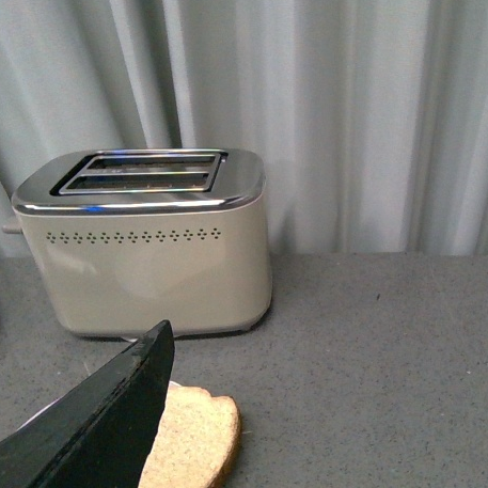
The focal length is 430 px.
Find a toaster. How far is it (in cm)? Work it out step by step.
Position in the image: (144, 237)
Edge pixels: (30, 246), (266, 239)
Span in the image = √((266 - 30)² + (246 - 239)²) = 236 px
True span ≈ 23.5 cm
Distance from the camera = focal length × true span / span in the image = 430 × 23.5 / 236 = 42.8 cm
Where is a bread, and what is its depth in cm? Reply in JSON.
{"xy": [193, 453], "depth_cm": 34.1}
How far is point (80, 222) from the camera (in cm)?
40.2
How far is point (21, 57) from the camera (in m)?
0.50
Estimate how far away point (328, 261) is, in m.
0.64
